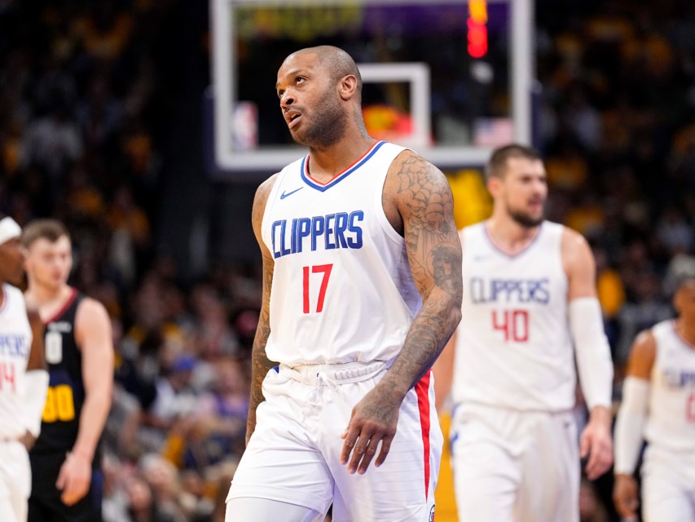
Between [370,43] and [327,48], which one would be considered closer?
[327,48]

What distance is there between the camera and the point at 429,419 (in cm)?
913

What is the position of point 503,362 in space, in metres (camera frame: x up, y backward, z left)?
(-0.58, -13.66, -0.90)

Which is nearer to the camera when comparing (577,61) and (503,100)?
(503,100)

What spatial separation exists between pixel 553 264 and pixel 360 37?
9.75 metres

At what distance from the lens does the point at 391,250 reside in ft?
29.8

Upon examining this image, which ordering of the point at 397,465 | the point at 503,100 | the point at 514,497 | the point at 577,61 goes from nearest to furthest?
the point at 397,465 → the point at 514,497 → the point at 503,100 → the point at 577,61

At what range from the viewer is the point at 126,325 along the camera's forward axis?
31.3 meters

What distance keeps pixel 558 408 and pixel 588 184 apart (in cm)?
2300

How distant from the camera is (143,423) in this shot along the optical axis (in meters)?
25.1

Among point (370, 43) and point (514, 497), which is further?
point (370, 43)

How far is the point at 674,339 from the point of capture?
1712cm

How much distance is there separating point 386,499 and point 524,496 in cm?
470

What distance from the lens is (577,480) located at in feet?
44.6

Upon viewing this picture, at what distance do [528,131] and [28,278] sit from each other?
737 cm

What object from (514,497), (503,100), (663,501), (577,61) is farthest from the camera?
(577,61)

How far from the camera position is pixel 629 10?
40.8m

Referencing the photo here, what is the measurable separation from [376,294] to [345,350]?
11.4 inches

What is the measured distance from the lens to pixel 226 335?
95.8 feet

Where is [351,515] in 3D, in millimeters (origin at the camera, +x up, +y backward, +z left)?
(-950, -8906, -15)

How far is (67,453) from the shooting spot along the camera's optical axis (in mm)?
15242

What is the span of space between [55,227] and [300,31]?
8139 mm

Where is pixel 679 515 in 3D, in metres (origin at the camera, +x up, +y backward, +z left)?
(-1.73, -16.20, -2.26)
